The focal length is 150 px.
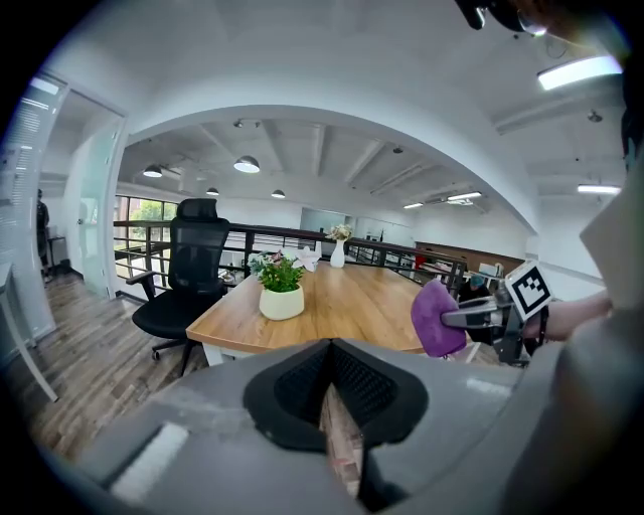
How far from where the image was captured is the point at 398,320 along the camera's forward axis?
0.464 metres

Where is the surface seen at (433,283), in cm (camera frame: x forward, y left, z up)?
(26.2, -21.4, -4.5)

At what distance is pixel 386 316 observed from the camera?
484 mm

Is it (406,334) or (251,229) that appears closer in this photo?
(406,334)

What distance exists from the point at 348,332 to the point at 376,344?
78 mm

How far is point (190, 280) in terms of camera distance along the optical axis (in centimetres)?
90.7

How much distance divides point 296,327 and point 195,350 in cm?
119.3

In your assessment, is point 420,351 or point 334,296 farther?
point 334,296

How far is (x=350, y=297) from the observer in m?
0.609

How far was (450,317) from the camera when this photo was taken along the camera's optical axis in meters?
0.215

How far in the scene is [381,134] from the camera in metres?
1.273

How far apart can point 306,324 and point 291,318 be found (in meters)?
0.048

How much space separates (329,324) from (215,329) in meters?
0.288

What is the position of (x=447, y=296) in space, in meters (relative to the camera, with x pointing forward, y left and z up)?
(0.243, -0.236, -0.069)

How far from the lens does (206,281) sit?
3.118ft

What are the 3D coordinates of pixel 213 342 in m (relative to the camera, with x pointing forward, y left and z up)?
(0.263, 0.242, -0.179)

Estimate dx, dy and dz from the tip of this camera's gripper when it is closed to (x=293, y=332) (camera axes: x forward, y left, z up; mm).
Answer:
(235, 85, -122)

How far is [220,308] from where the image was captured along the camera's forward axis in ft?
1.233

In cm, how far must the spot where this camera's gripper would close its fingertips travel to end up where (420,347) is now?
37.3

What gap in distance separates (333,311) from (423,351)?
29.0 centimetres

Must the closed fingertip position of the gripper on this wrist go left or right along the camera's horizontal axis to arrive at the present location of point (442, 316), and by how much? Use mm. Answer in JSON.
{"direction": "right", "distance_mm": 209}

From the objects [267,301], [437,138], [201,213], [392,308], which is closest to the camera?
[267,301]

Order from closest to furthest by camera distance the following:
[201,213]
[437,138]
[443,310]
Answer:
[443,310] < [201,213] < [437,138]

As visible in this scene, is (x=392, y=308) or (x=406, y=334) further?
(x=392, y=308)

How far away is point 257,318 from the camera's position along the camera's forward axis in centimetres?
37.1

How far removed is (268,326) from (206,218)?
41.33 inches

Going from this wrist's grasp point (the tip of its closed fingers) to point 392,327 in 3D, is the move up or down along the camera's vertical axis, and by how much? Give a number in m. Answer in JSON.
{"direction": "down", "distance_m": 0.151}
